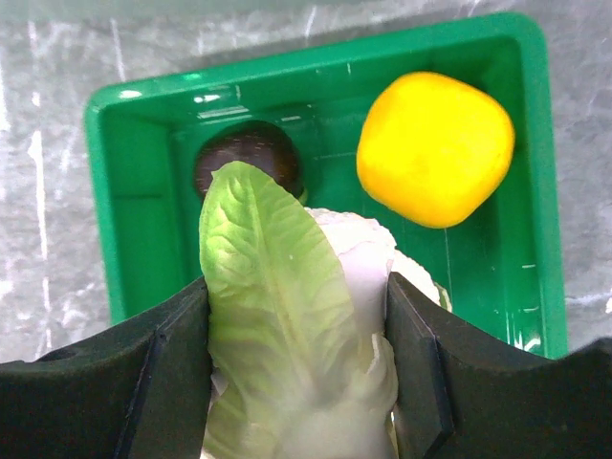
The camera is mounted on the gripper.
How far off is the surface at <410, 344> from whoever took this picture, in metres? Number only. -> 0.095
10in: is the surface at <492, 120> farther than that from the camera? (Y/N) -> N.
